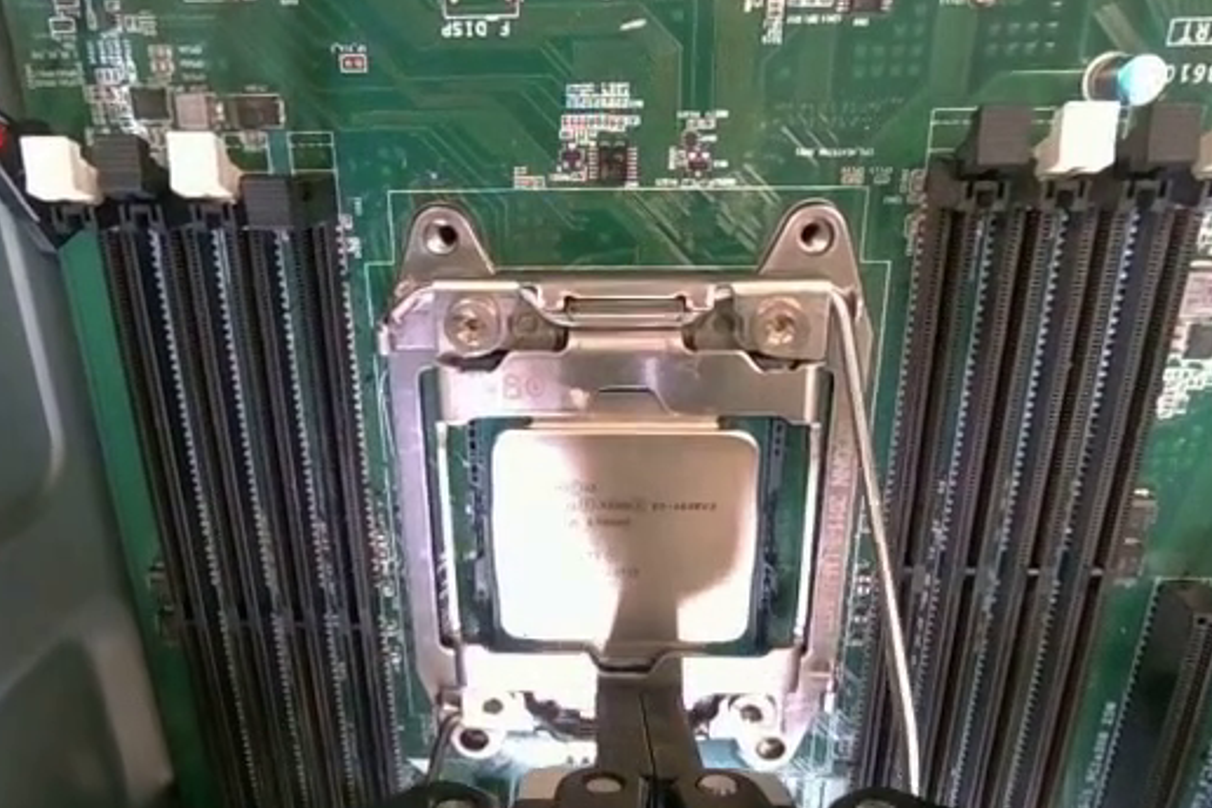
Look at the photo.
<question>If one person said the cpu is left of the metal-framed socket and another said the metal-framed socket is left of the cpu, which claim would be right, the second claim or the first claim?</question>
<answer>the second claim</answer>
<question>Counting the metal-framed socket and the cpu, how many lie further right in the image than the cpu: one or none?</question>
<answer>none</answer>
